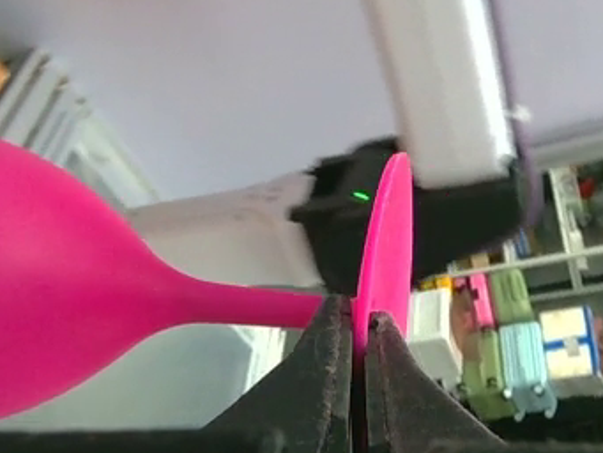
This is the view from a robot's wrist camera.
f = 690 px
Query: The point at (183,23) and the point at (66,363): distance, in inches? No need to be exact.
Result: 23 in
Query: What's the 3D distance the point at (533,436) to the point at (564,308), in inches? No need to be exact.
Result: 30 in
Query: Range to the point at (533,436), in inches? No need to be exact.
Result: 149 in
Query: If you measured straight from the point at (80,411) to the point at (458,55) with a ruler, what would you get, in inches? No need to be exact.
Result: 21 in
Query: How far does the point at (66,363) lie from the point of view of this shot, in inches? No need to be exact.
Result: 6 in
